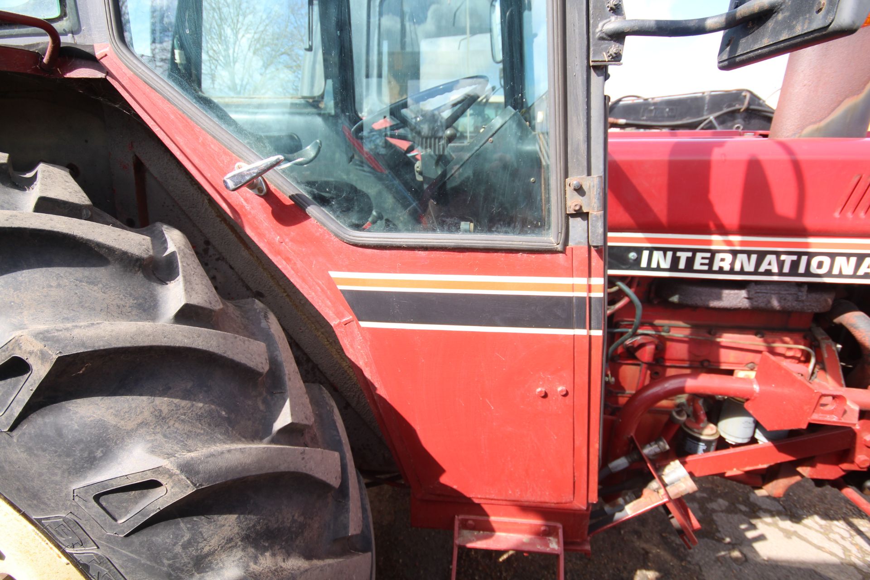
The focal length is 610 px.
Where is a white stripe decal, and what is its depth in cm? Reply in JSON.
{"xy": [462, 277], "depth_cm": 148.8}
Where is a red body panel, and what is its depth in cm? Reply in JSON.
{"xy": [432, 373], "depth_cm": 157.8}
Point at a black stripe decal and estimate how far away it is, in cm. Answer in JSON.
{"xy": [468, 309], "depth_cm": 151.1}
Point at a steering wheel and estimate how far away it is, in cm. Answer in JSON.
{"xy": [425, 118], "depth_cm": 156.0}
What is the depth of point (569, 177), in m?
1.39
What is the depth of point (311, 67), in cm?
153.6
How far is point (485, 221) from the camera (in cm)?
148.5
